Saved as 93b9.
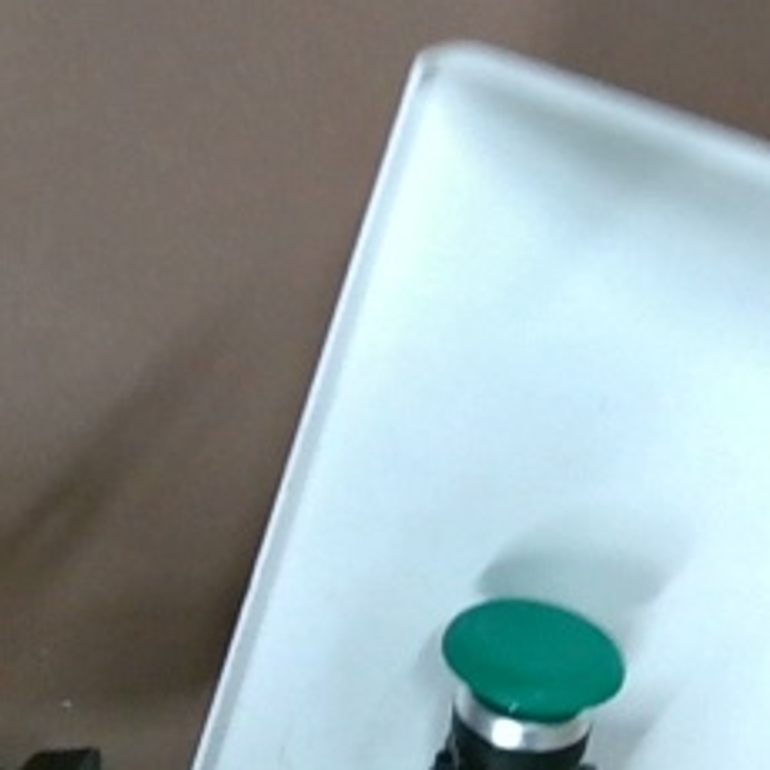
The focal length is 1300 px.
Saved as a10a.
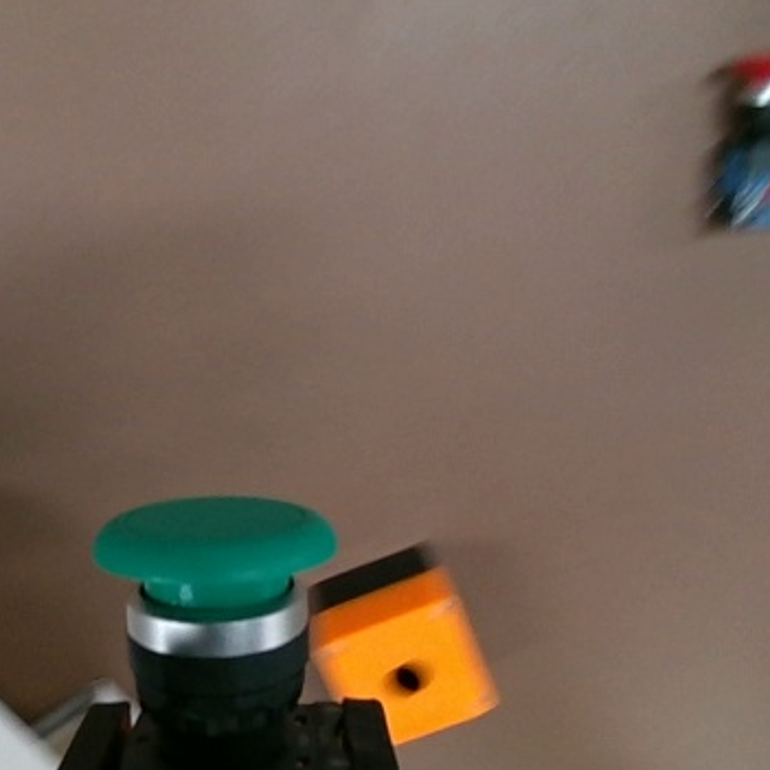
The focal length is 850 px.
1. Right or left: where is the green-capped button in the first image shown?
right
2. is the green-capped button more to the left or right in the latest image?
left
